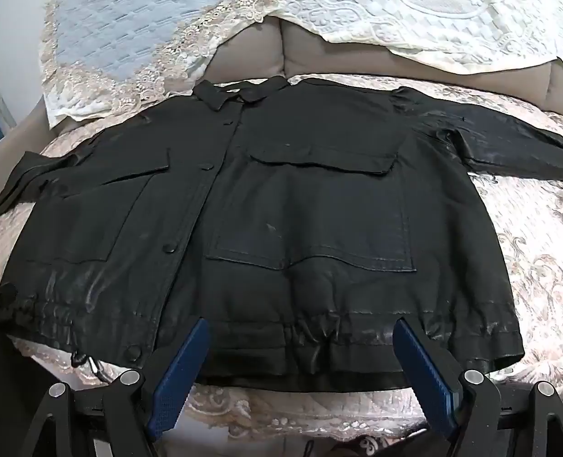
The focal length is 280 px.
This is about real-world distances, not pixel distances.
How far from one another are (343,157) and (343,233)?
0.12 meters

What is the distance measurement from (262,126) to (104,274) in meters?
0.30

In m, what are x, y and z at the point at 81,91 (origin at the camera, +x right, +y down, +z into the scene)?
(-0.543, -0.377, 0.545)

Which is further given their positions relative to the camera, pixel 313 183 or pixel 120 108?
pixel 120 108

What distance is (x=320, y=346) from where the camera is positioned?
0.520 ft

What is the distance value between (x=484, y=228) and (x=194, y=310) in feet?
0.77

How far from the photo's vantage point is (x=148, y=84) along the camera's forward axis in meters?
0.54

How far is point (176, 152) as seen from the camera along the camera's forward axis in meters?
0.37

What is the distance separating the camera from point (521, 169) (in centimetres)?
25.6

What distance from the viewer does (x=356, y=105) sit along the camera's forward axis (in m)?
0.41

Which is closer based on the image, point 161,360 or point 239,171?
point 161,360

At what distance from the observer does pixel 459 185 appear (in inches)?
8.95

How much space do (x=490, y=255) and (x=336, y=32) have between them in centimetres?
53.3

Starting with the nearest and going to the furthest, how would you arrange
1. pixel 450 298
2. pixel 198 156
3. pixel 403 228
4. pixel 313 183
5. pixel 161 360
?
pixel 161 360 < pixel 450 298 < pixel 403 228 < pixel 313 183 < pixel 198 156

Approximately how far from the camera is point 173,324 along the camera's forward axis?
0.610ft

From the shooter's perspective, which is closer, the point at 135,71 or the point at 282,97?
the point at 282,97

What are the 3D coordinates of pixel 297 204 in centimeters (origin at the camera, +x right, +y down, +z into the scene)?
(1.4, -2.0, 23.7)

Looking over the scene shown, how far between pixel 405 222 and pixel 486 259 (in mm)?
74

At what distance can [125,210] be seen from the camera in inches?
10.71

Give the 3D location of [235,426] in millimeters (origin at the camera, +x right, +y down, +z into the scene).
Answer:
(-36, 142, 165)

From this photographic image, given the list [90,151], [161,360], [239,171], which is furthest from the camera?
[90,151]

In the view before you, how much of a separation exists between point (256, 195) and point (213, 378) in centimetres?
16.4

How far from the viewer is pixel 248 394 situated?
16.0 centimetres
